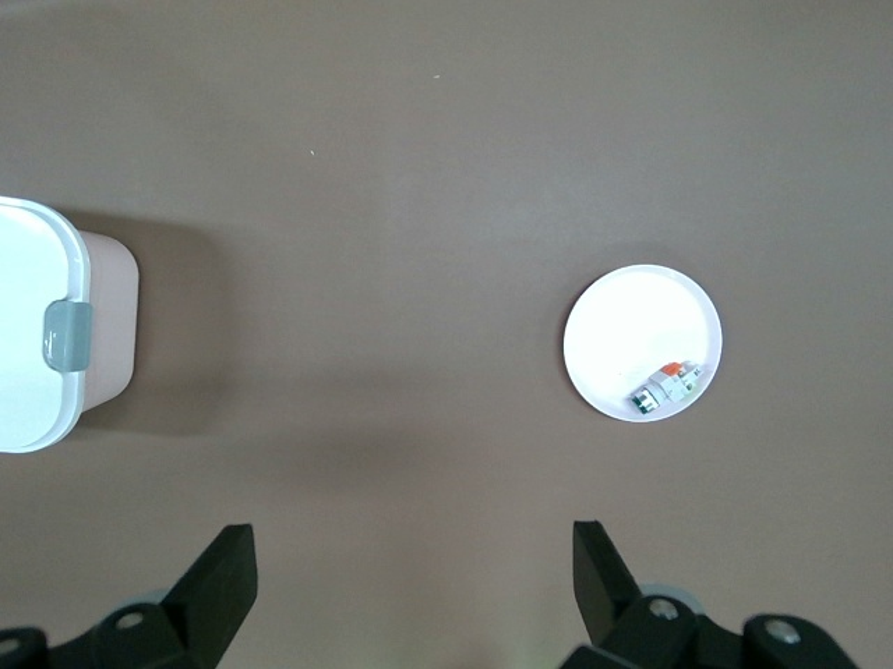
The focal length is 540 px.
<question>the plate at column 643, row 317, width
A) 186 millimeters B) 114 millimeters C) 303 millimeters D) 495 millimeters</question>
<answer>A)</answer>
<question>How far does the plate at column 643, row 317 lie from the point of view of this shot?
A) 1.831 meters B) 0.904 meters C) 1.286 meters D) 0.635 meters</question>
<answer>D)</answer>
